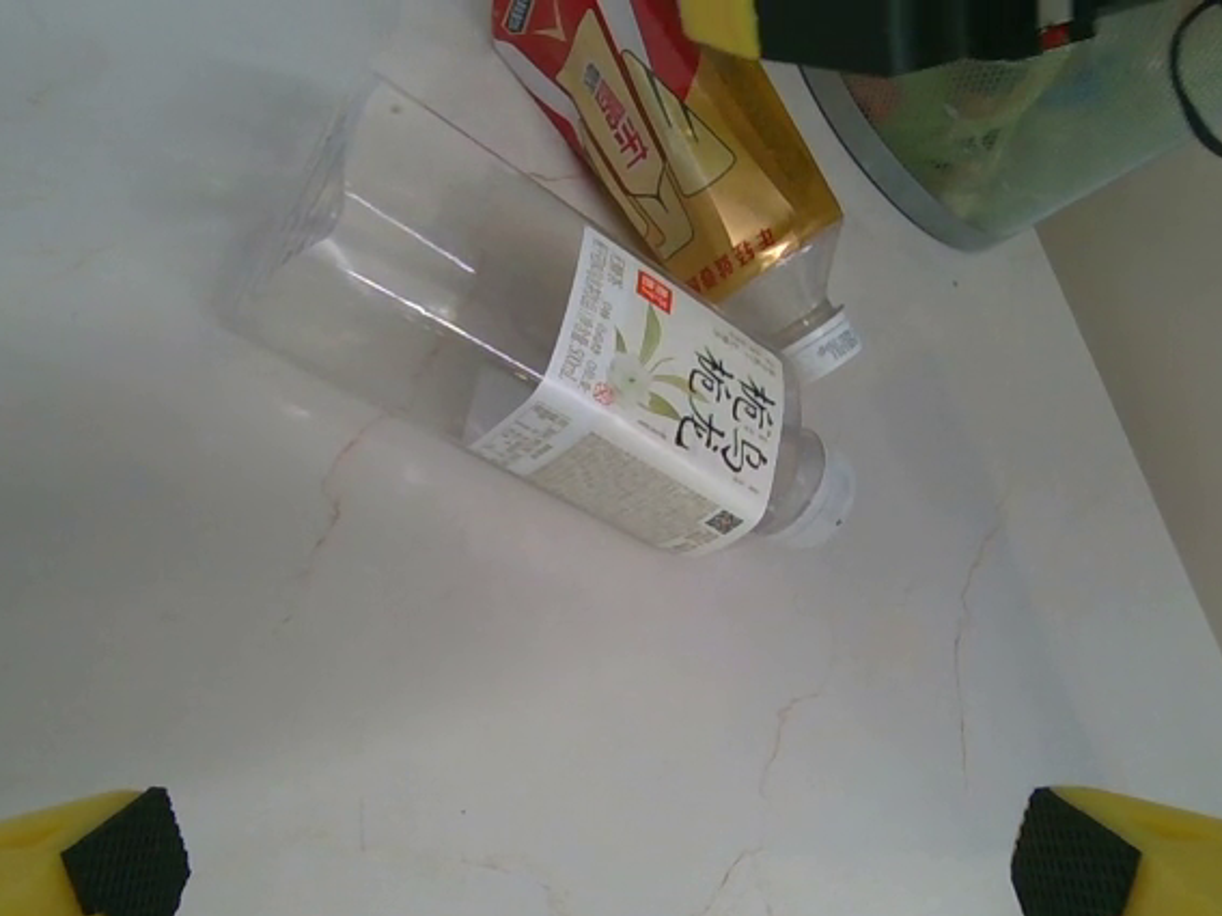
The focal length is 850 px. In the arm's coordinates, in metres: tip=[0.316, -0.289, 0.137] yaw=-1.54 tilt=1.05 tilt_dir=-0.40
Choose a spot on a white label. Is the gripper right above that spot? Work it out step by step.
White label: at (651, 425)
Going straight down, the gripper lands at: (268, 882)
Offset right in the image: about 0.070 m
Offset up in the image: about 0.114 m
Image right, in the arm's axes = (cos(yaw), sin(yaw)) = (cos(-1.54), sin(-1.54)) = (0.031, -1.000)
Image up, in the arm's axes = (-sin(yaw), cos(yaw)) = (1.000, 0.031)
Move = offset right * image right + offset up * image up = 0.070 * (0.031, -1.000) + 0.114 * (1.000, 0.031) = (0.116, -0.066) m
Target = tip + move = (0.316, -0.289) + (0.116, -0.066) = (0.432, -0.355) m
Length of the move = sqrt(0.116^2 + (-0.066)^2) = 0.133 m
Lined up (within 0.02 m)? 0.133 >= 0.02, so no
